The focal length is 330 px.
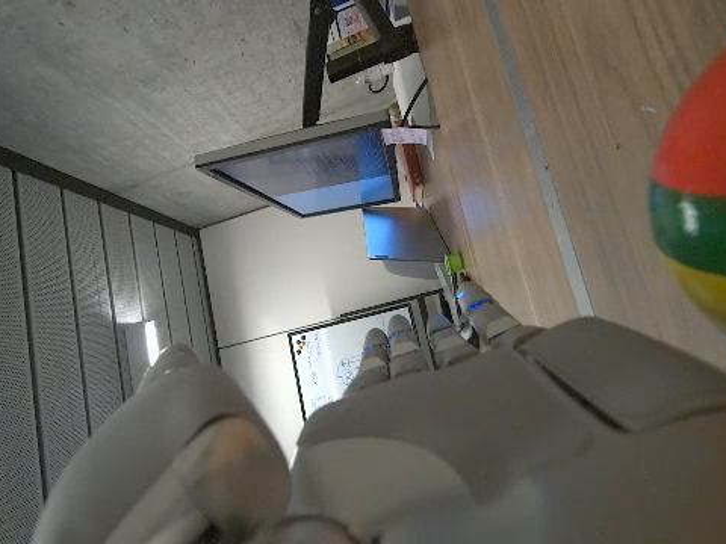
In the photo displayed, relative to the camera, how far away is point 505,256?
0.396 m

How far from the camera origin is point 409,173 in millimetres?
1191

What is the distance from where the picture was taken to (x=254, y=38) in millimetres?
1171

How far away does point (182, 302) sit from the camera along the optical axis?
6.887ft

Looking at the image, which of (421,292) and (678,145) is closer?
(678,145)

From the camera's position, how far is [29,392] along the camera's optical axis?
110.6 centimetres

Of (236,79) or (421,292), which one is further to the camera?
(421,292)

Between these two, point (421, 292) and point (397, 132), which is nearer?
point (397, 132)

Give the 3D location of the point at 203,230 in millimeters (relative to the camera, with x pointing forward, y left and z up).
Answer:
(2472, 1229, 292)

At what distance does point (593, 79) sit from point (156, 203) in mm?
2248

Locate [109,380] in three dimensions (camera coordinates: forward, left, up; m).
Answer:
(1.448, 1.194, -0.467)

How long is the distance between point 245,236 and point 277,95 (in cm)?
118.9

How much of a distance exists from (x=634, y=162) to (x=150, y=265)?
2.214 m

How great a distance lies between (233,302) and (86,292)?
40.17 inches

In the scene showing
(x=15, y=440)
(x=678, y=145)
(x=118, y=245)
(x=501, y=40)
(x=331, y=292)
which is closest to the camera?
(x=678, y=145)

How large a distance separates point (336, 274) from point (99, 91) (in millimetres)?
1540

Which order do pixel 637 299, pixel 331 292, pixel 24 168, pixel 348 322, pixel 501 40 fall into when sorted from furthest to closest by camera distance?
pixel 331 292 > pixel 348 322 > pixel 24 168 > pixel 501 40 > pixel 637 299

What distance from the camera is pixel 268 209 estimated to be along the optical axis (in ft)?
8.004

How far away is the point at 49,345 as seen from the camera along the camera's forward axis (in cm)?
121.6

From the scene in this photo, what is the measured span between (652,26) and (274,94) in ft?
4.970

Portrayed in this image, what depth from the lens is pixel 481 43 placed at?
0.326 meters

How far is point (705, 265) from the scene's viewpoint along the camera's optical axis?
0.080m

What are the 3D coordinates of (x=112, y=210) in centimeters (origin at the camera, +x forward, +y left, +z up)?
(169.3, 134.9, 30.3)
